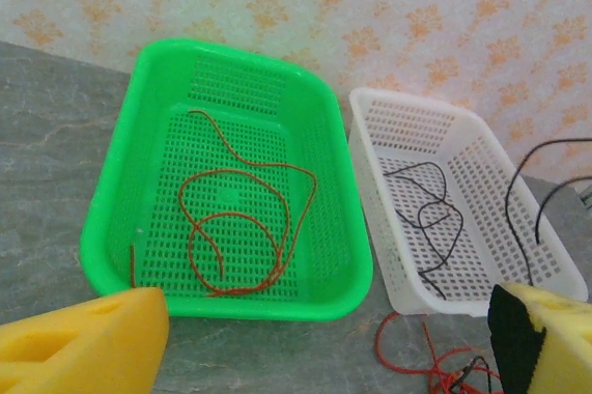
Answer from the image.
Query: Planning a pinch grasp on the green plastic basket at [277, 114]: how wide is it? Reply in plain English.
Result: Close to 26.7 centimetres.
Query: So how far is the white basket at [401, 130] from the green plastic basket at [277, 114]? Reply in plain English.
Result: It's about 20.9 centimetres.
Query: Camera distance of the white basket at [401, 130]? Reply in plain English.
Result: It's 68.2 centimetres away.
